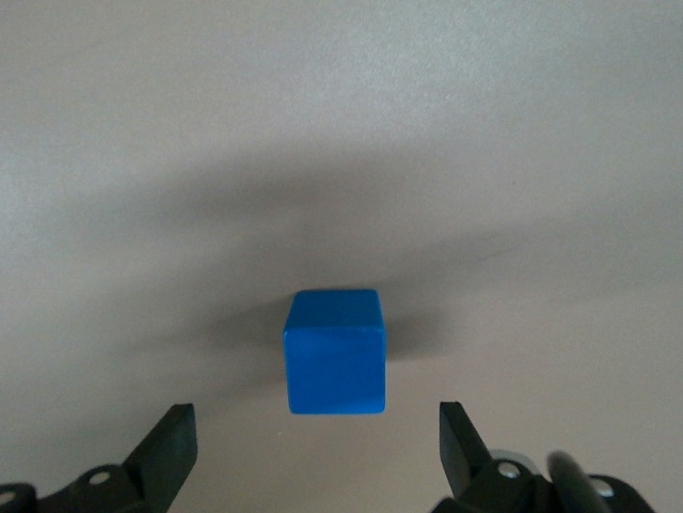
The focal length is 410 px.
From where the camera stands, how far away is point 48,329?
0.250 m

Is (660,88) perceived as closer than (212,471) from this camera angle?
Yes

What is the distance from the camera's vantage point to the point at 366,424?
0.873 ft

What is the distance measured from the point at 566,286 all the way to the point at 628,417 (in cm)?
10.4

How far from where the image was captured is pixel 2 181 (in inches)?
8.74

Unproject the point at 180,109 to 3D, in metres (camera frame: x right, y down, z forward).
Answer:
(-0.083, -0.076, 0.209)

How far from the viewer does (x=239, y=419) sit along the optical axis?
0.876 feet

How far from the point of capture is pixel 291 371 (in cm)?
20.2

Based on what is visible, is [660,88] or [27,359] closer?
[660,88]

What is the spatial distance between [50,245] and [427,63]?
22.8 cm

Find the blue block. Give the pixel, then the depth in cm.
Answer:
(335, 352), 19.8 cm

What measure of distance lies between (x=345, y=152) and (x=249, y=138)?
5.0cm

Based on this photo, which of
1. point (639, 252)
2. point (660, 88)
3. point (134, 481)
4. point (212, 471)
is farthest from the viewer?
point (212, 471)

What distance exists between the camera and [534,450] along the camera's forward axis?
0.270 meters

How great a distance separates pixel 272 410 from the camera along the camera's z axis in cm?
26.4

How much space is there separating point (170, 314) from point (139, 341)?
28mm

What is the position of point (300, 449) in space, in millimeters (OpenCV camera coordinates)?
(-29, 127, 273)

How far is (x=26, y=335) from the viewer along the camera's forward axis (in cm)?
25.1
